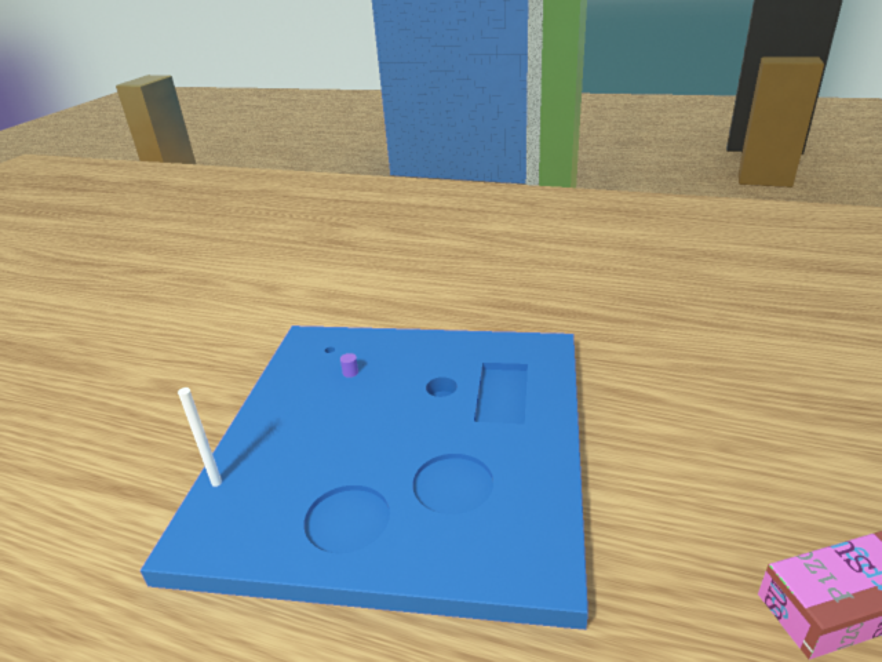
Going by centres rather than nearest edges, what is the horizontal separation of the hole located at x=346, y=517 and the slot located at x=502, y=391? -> 11.6 cm
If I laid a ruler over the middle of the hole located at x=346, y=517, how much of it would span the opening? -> 3.9 cm
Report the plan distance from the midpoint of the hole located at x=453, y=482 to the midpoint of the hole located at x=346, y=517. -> 5.2 cm
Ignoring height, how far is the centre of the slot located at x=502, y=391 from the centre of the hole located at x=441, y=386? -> 3.5 cm
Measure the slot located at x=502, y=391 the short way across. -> 2.7 cm
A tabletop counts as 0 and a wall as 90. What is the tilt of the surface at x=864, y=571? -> 0 degrees
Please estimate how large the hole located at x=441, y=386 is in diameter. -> 1.8 cm
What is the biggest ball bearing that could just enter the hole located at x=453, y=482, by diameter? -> 3.9 cm
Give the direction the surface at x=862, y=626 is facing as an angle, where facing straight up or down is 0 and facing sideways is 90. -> 90 degrees
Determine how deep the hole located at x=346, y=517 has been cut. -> 0.4 cm
